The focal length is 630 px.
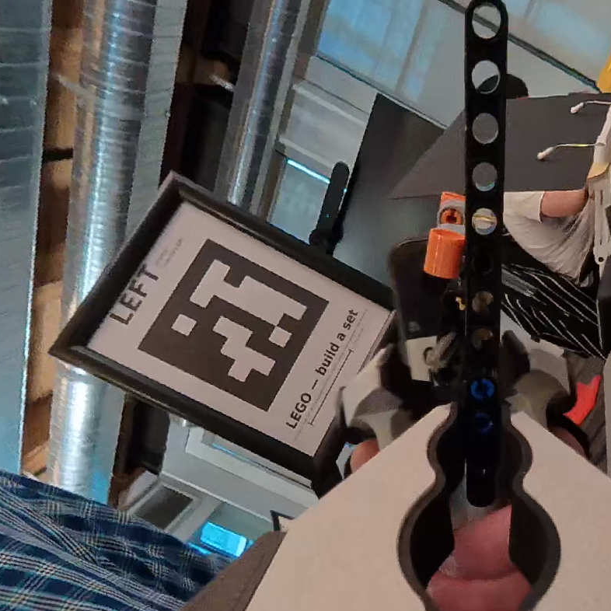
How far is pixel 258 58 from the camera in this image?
468.0cm

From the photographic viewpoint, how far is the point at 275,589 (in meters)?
0.082

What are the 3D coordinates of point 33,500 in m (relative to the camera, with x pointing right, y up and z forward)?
(-0.159, -0.123, 0.418)

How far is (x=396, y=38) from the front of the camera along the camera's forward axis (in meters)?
5.064

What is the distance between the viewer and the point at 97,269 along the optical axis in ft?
12.929

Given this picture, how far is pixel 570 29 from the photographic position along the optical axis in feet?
15.039

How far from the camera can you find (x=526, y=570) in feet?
0.312

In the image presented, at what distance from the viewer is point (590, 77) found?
4.593 metres

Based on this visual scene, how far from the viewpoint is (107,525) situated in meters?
0.421

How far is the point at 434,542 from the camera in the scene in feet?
0.316
